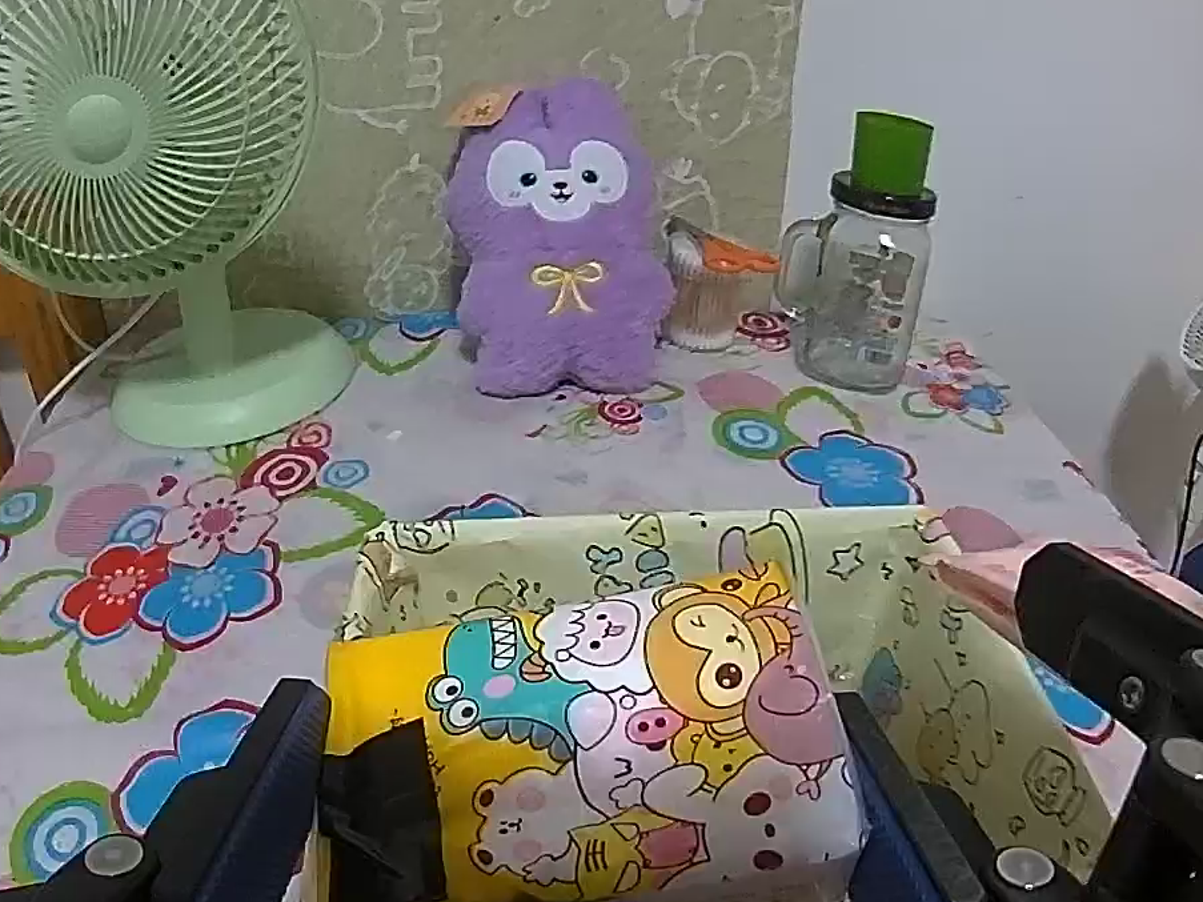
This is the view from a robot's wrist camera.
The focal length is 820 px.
Determine whether the purple plush is narrower than 0.2 m. (yes/no)
Yes

Compare the yellow cartoon tissue pack @ <633, 761> with the green desk fan: which one is closer to the camera?
The yellow cartoon tissue pack

So how far is the yellow cartoon tissue pack @ <633, 761> from the green desk fan @ <123, 93>, in m?
0.370 m

